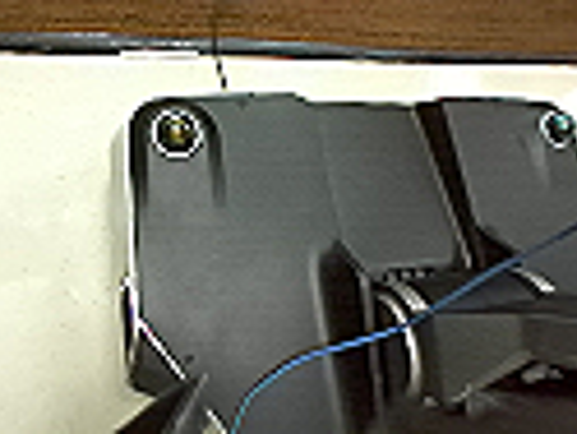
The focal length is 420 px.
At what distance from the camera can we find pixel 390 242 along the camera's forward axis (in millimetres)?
531

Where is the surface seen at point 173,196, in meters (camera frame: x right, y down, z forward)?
(-0.124, -0.022, 0.445)

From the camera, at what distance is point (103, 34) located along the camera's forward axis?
2.347 ft

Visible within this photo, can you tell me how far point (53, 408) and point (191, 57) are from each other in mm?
627

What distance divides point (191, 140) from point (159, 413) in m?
0.394

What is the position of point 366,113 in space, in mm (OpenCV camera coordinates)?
(108, -145, 589)

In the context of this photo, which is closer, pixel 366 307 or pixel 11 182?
pixel 366 307

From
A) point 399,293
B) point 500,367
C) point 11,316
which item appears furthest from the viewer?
point 11,316

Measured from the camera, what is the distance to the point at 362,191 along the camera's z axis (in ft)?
1.788

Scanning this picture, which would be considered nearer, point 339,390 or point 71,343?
point 339,390

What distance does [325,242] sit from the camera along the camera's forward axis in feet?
1.546

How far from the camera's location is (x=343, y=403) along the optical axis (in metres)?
0.431

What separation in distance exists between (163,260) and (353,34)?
2.216ft

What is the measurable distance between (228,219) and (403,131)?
29.4cm

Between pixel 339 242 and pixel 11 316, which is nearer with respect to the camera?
pixel 339 242

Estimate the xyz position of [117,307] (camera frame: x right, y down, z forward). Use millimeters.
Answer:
(-276, 146, 662)

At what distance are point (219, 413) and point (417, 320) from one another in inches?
8.10

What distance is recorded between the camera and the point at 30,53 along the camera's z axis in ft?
2.238

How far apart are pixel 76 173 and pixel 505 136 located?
0.661m

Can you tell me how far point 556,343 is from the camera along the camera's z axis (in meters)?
0.310

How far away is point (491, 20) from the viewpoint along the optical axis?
1.007 meters

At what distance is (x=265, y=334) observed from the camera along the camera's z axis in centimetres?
42.9

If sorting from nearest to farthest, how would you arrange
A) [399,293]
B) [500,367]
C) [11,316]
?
[500,367] → [399,293] → [11,316]
